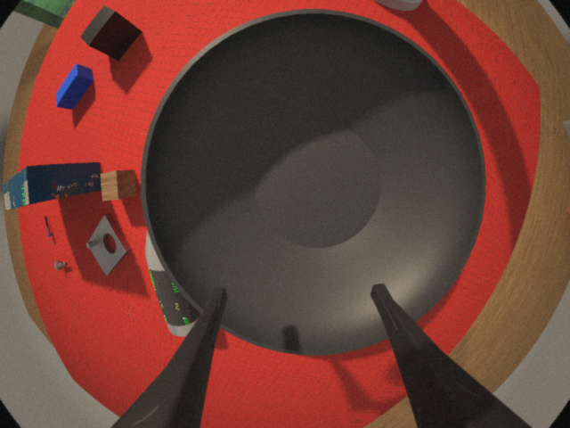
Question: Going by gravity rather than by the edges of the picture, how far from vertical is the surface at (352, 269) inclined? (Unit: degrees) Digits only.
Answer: 59

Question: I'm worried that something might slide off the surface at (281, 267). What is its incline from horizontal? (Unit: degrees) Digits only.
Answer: 31

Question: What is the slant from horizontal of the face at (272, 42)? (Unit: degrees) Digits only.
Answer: 57

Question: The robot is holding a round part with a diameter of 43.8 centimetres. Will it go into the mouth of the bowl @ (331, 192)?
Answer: Nope.

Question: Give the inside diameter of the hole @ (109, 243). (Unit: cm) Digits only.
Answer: 2.8

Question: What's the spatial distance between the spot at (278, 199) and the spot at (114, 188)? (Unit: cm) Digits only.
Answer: 17.1

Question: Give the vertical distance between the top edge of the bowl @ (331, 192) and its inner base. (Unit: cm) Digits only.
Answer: 6.5

